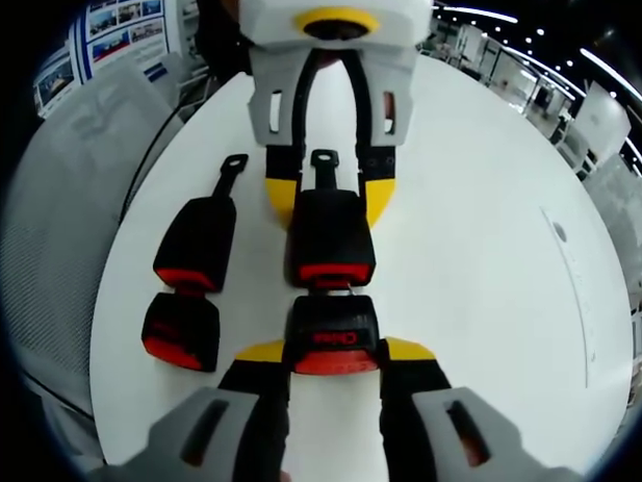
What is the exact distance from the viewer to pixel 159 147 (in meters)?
0.246

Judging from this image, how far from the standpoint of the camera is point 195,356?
95 mm

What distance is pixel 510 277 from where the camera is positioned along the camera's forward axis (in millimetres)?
154

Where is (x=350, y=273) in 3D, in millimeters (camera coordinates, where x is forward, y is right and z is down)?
(130, 17, 19)

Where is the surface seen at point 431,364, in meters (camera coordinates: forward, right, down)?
(0.072, 0.045, 0.051)

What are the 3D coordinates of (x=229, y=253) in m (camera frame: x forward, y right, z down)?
(0.150, -0.066, 0.009)

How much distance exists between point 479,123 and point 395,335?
50.4 centimetres

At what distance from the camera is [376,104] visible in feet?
0.343

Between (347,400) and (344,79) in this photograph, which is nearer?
(347,400)

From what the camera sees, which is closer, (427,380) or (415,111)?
(427,380)

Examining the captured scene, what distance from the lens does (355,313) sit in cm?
11.4

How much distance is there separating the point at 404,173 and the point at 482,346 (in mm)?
185

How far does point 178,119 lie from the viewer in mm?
278

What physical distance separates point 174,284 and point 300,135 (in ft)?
0.421

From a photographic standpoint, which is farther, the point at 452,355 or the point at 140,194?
the point at 140,194

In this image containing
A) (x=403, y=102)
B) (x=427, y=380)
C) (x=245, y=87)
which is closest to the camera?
(x=427, y=380)

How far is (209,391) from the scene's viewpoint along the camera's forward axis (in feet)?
0.178

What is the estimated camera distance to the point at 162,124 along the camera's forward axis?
9.78 inches

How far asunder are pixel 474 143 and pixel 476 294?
0.953ft

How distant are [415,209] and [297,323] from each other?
0.147 meters

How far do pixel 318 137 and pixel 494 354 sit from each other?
0.289m

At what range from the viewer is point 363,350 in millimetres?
101

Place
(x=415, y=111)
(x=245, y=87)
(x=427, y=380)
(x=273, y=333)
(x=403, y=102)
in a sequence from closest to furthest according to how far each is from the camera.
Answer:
(x=427, y=380) → (x=403, y=102) → (x=273, y=333) → (x=415, y=111) → (x=245, y=87)
